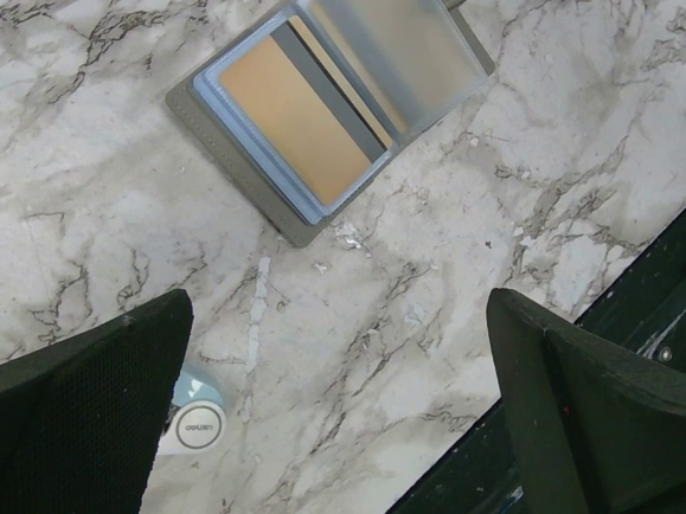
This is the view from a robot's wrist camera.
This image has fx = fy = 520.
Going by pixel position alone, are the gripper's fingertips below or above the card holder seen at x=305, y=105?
Below
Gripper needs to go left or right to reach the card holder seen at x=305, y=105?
Left
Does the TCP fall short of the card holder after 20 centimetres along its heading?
No
